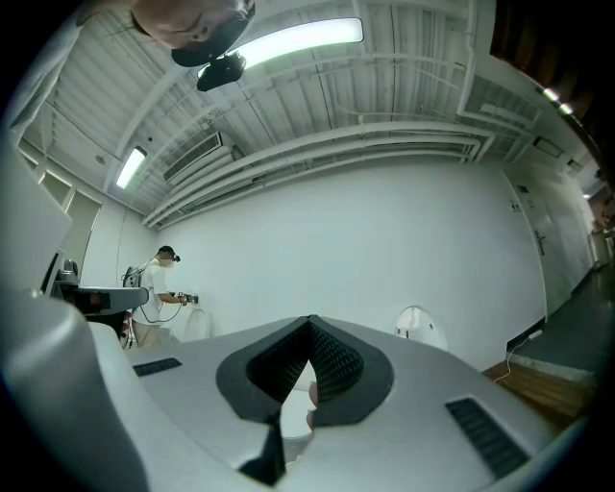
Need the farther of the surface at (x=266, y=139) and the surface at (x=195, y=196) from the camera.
surface at (x=195, y=196)
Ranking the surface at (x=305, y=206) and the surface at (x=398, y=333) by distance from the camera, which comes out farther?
surface at (x=305, y=206)
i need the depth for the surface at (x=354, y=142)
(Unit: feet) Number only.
4.1
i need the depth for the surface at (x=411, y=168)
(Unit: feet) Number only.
4.5
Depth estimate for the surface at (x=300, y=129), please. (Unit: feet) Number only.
4.7
